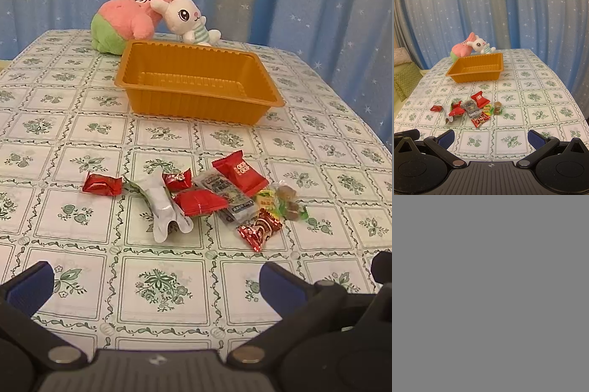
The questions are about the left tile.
> Identify the one closer to the camera: the point at column 370, row 116 or the point at column 116, row 254. Answer in a sentence.
The point at column 116, row 254 is closer to the camera.
> Need the farther of the point at column 28, row 78 and the point at column 16, row 11 from the camera. Tell me briefly.
Looks like the point at column 16, row 11.
> Measure how far the point at column 28, row 78 and the point at column 207, row 55 are from each other. Answer in a sentence.
I'd say 36.7 centimetres.
> Please determine how far apart the point at column 370, row 116 and the point at column 16, row 11 are. Answer in a sentence.
The distance is about 142.2 centimetres.
> Tell me the distance between the camera and the point at column 207, row 55. Tell me briefly.
59.3 centimetres or so.
> From the point at column 77, row 319, how far is the point at column 346, row 258? Answer in a sentence.
My estimate is 31.1 centimetres.
